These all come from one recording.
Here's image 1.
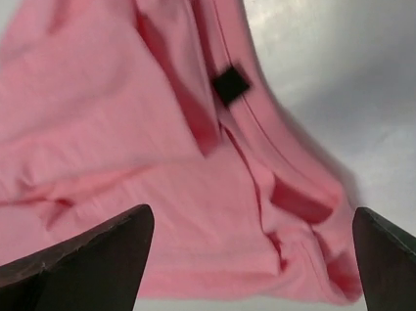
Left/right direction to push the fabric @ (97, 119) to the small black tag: right.
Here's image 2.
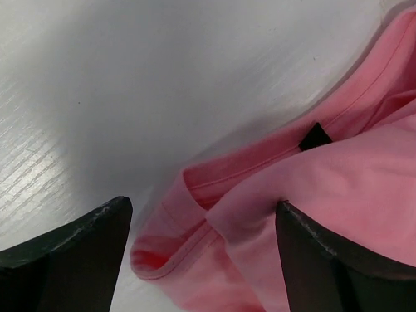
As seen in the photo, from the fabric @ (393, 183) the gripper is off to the left.
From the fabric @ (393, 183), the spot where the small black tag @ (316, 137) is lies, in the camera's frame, 0.035 m left, 0.024 m up and 0.011 m forward.
